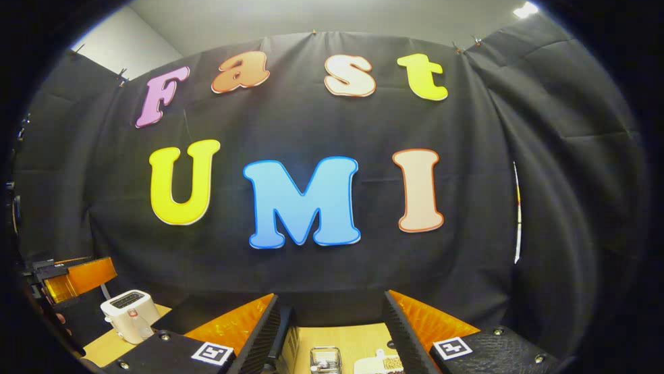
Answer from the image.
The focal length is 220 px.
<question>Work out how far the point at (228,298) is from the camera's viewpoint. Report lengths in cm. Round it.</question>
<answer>57 centimeters.</answer>
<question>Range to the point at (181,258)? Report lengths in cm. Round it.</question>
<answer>57 centimeters.</answer>
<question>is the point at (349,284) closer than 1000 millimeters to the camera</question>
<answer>Yes.</answer>
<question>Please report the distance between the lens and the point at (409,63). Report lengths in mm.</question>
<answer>692 millimeters.</answer>
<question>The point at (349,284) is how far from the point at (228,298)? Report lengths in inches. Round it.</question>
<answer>16 inches.</answer>
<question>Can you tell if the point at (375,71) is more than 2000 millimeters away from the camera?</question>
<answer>No.</answer>
